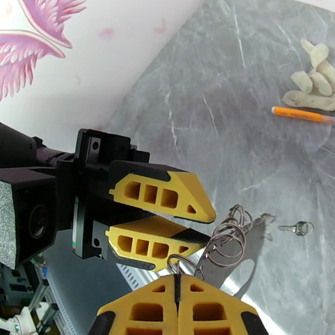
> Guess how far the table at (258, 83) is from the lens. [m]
I'd estimate 0.448 m.
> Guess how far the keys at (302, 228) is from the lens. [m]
I'd estimate 0.322 m.
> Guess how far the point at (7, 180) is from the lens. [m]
I'd estimate 0.079 m.
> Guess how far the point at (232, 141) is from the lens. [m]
I'd estimate 0.448 m.
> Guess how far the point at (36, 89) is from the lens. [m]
I'd estimate 0.577 m.
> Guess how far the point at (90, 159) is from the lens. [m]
I'd estimate 0.159 m.
